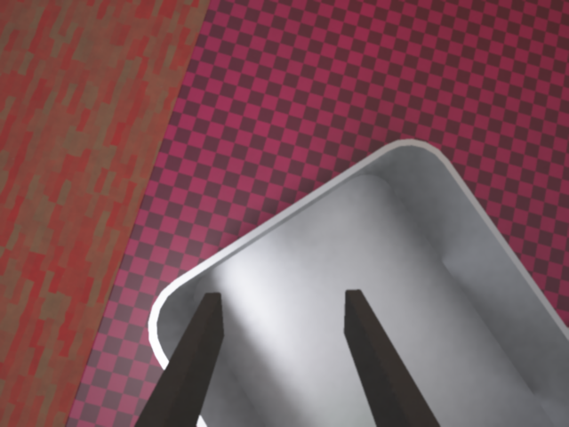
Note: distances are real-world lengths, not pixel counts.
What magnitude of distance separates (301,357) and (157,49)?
41.47 inches

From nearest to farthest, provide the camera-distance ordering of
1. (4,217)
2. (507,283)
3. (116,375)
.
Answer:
(507,283) → (116,375) → (4,217)

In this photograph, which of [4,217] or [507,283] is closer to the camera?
[507,283]

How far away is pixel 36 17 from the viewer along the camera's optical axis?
89.3cm

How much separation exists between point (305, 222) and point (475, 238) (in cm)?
11.9

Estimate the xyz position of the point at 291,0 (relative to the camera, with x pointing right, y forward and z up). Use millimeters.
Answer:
(6, 251, 199)

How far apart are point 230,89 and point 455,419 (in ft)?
1.092

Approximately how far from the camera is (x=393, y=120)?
0.798ft

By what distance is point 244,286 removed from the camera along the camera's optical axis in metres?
0.219

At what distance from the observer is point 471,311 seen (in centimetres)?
22.5

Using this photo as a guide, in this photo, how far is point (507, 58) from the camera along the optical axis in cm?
25.5

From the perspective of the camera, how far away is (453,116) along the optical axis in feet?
0.809

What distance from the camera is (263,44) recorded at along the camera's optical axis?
0.245m

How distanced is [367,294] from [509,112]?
0.216 m

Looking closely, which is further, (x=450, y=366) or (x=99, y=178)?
(x=99, y=178)

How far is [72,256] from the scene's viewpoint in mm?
819

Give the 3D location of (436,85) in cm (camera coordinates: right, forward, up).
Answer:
(14.1, 24.9, 11.8)
